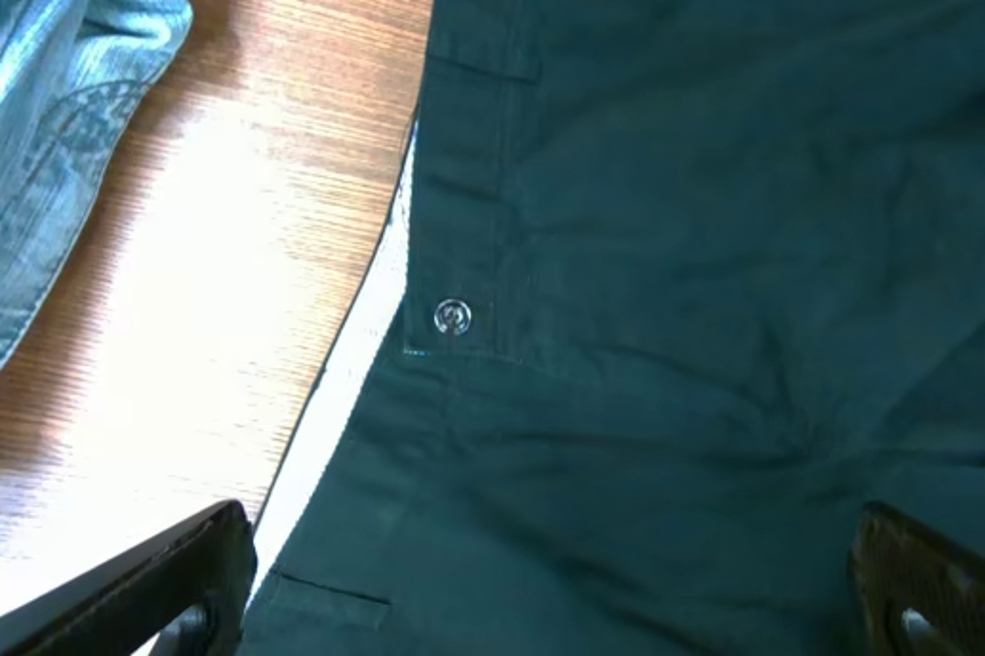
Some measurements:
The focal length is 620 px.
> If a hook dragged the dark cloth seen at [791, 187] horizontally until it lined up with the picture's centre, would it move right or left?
left
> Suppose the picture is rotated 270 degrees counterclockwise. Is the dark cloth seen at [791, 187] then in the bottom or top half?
bottom
